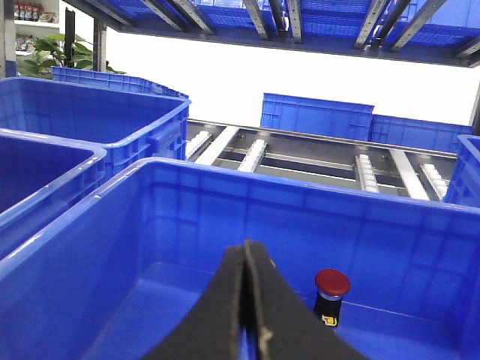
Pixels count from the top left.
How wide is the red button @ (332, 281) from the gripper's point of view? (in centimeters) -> It measures about 3.7cm.
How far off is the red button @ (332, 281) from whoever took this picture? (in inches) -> About 16.3in.
